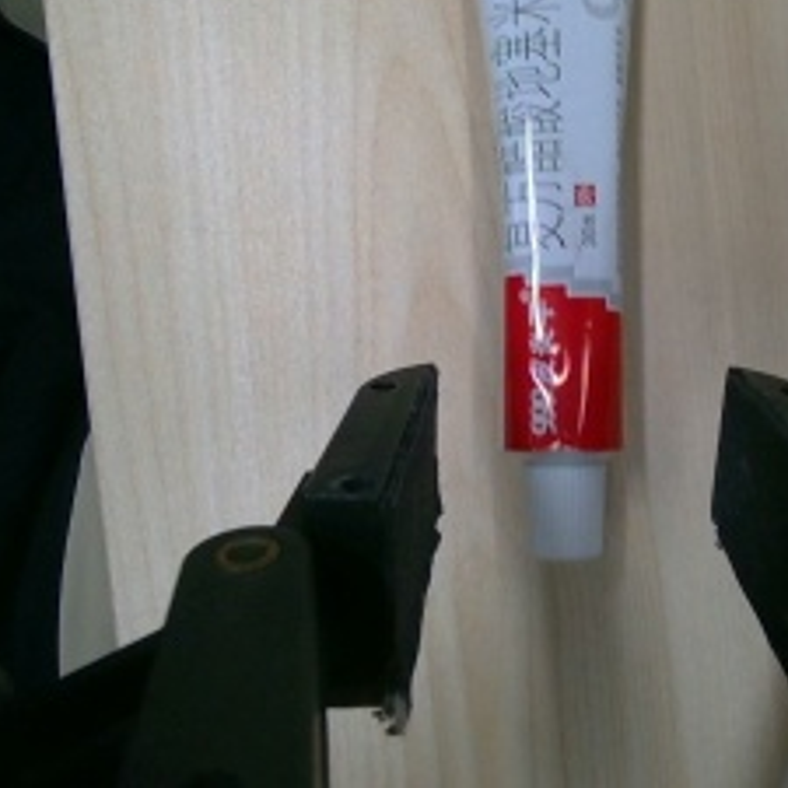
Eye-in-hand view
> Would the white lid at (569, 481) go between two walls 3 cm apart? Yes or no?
Yes
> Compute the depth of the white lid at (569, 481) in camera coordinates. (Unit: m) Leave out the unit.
0.13
